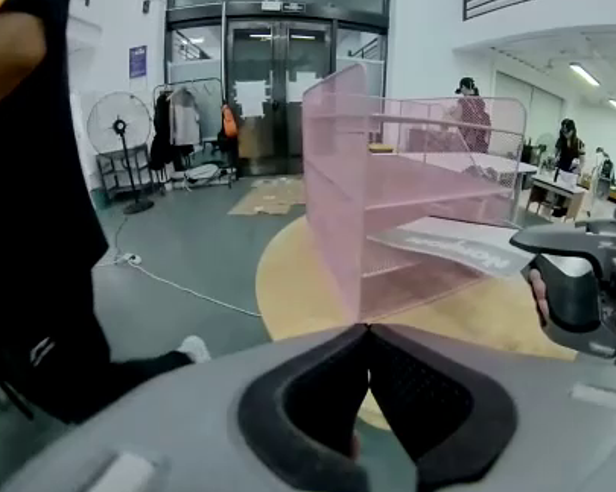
Q: Let me know the depth of the surface at (215, 94). Use centimetres. Return JSON.
A: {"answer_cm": 290}
Q: Would the surface at (286, 20) be more than 500 cm from the camera in this shot? Return JSON.
A: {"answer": false}
Q: Quick check: how far is the surface at (286, 20) from the surface at (511, 41) in centimetres? Return JSON.
A: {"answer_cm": 335}
Q: So how far away from us is the surface at (484, 22) in this picture in centimetres? Return JSON.
A: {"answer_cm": 174}
